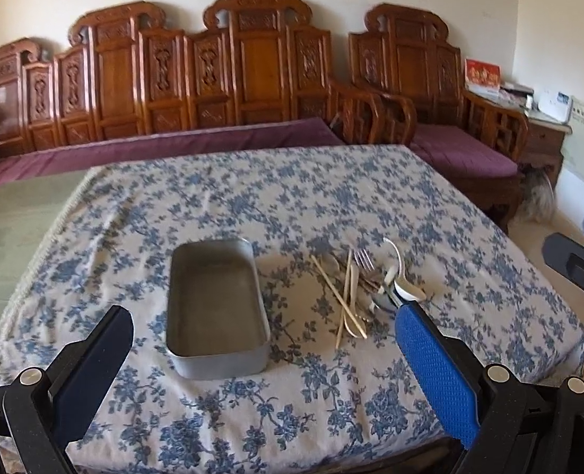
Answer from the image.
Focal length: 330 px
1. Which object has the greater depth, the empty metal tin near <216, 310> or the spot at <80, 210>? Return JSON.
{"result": "spot at <80, 210>"}
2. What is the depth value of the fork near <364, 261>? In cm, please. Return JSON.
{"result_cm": 55.2}
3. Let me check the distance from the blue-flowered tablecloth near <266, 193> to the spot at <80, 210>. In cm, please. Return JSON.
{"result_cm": 44.6}
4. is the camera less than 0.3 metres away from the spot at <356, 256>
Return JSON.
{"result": false}
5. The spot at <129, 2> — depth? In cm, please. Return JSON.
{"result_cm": 113.5}
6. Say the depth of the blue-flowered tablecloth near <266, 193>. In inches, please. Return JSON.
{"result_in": 28.7}
